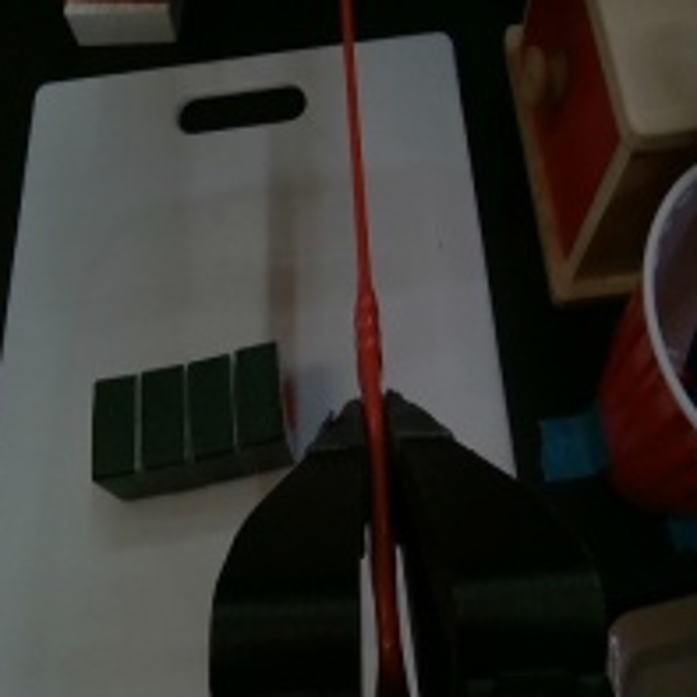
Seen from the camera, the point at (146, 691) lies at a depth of 25 centimeters.
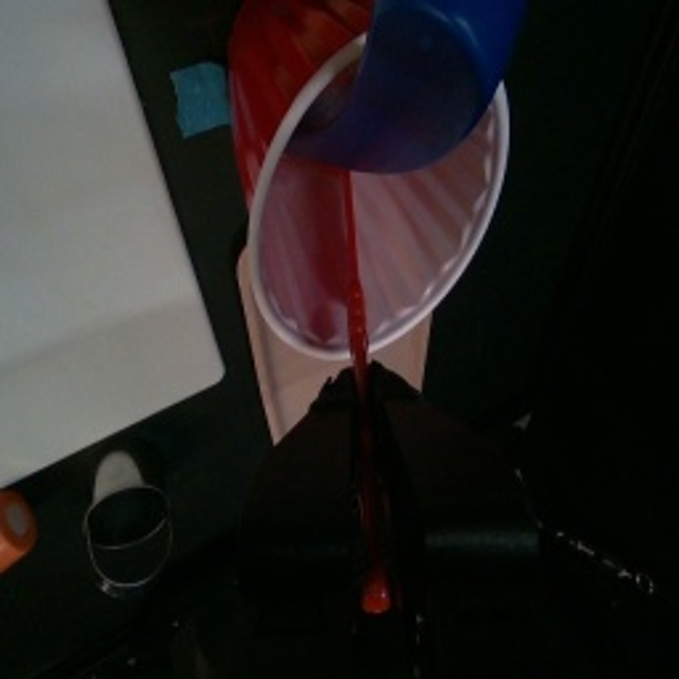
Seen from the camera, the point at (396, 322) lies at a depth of 19 centimeters.
